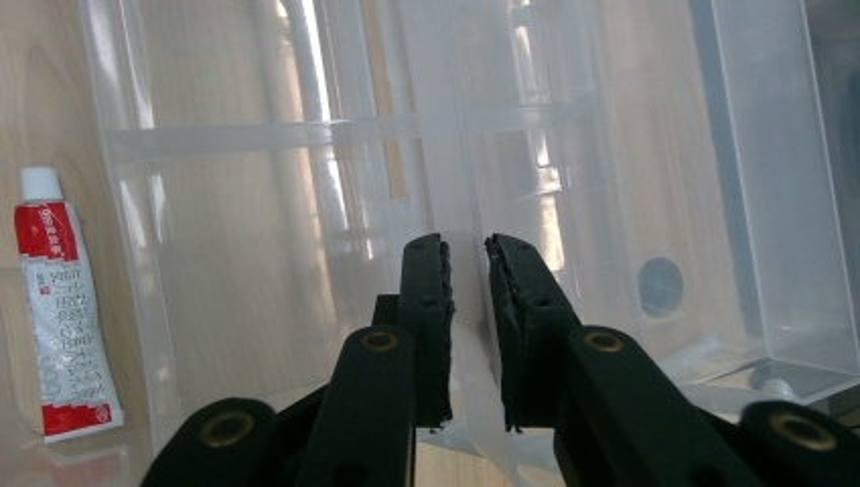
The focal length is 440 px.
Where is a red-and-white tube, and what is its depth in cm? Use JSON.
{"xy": [55, 305], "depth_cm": 21.4}
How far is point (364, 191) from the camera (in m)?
0.289
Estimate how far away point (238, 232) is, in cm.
26.9
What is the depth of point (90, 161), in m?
0.234
